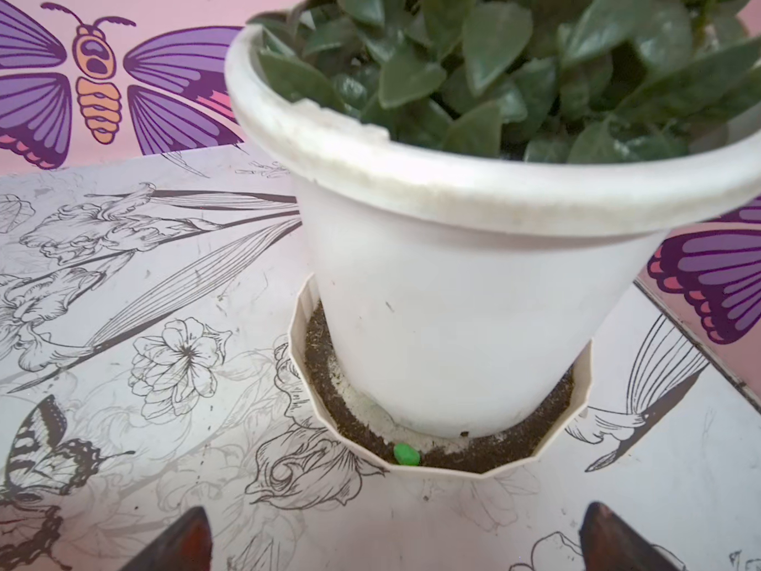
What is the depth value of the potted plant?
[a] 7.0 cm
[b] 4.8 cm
a
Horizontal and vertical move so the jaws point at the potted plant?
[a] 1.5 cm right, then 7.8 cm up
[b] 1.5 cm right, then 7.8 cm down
a
